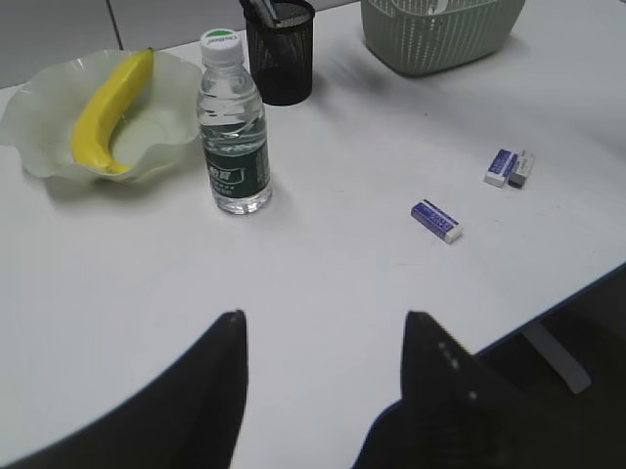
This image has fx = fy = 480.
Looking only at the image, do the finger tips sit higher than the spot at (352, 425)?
Yes.
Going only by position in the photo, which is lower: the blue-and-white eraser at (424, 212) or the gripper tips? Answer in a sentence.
The gripper tips are lower in the photo.
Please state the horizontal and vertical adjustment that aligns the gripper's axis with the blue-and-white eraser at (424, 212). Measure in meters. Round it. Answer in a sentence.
Aligning the claw with the blue-and-white eraser at (424, 212) in the tool frame takes 0.10 m right and 0.09 m down.
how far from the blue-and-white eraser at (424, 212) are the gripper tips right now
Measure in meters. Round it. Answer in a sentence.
The Euclidean distance from the gripper fingertips to the blue-and-white eraser at (424, 212) is 0.36 m.
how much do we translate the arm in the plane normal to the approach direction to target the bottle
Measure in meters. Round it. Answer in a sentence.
For the TCP to aim directly at the bottle, the required in-plane correction is 0.07 m left and 0.01 m up.
